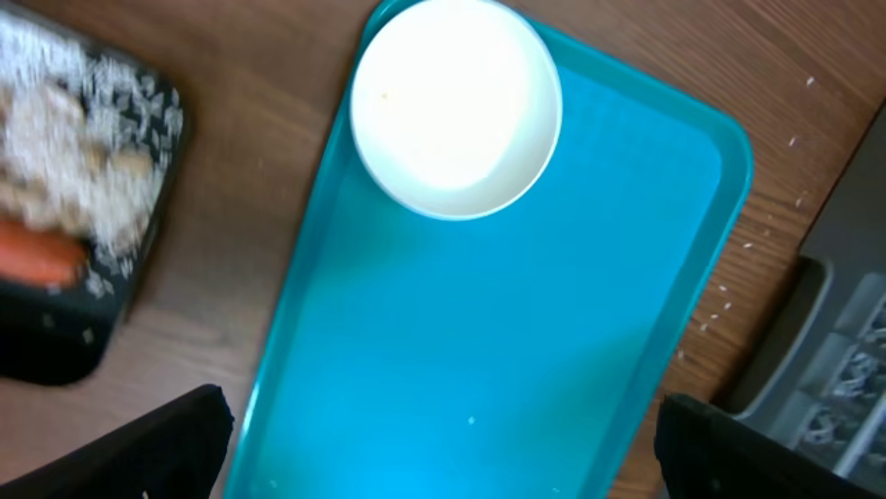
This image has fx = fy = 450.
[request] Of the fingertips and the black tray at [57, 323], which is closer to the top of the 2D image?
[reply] The black tray at [57, 323] is closer to the top edge than the fingertips.
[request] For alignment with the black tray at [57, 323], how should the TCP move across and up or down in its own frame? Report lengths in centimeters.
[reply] It's 24cm to the left and 9cm down in the gripper's frame.
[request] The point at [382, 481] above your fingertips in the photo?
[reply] No.
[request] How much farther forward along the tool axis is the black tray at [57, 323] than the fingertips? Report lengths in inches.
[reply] Close to 6in.
